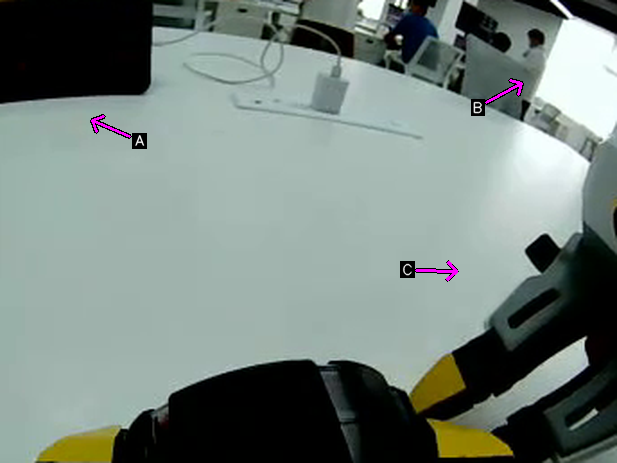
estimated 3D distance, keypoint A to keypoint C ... 0.37 m.
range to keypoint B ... 1.43 m.
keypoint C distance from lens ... 0.30 m.
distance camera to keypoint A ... 0.33 m.
